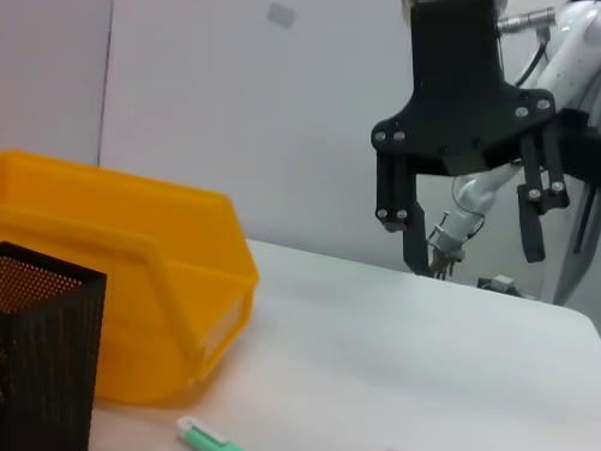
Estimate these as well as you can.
Question: Say the depth of the point at pixel (95, 277). Use mm.
Answer: ~398 mm

Question: I'd like to know the distance between the point at pixel (95, 277) and point (581, 61). Use mm.
Answer: ~1685 mm

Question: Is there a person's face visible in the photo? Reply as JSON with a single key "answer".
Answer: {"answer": "no"}

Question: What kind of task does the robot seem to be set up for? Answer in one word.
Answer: Tidying

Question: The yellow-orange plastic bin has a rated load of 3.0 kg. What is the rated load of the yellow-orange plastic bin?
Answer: 3.0 kg

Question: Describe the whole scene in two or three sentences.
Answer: A black two-fingered robot gripper hangs over a white table, with white robot arm parts visible behind it. On the left are a yellow-orange plastic bin and a black mesh container, and a green and white pen-like object lies near the bottom edge. The background is a plain, pale wall.

Question: Which is further into the scene, point (38, 26) or point (156, 432)?
Answer: point (38, 26)

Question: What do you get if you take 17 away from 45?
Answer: Taking 17 away from 45 leaves 28.

